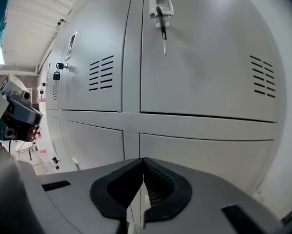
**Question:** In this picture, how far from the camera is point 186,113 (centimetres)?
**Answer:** 10.1cm

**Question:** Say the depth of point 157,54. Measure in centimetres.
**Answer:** 10.0cm

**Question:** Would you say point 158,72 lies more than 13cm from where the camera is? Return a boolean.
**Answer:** false

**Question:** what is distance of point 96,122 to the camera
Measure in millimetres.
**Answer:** 153mm

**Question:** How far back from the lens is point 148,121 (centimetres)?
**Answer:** 11.9cm

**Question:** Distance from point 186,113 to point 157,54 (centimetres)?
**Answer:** 9.1cm

